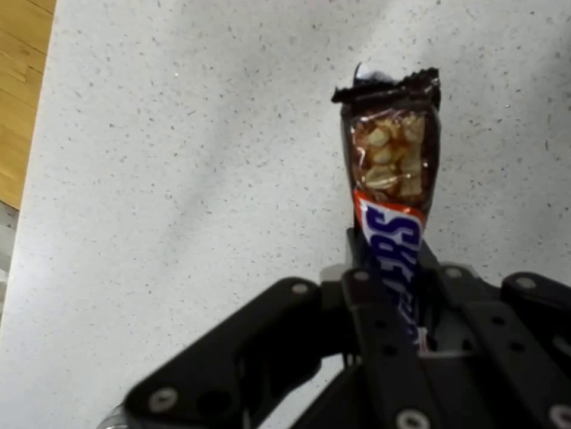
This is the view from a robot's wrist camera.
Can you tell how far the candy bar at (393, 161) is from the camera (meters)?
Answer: 0.137 m.
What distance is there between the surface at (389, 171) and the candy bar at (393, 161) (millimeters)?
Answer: 3 mm.
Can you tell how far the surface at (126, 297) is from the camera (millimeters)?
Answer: 353 mm.
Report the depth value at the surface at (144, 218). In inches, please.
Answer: 12.1 in.
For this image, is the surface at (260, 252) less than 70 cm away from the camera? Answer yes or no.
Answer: Yes.
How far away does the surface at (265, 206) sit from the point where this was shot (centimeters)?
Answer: 27.9 cm.
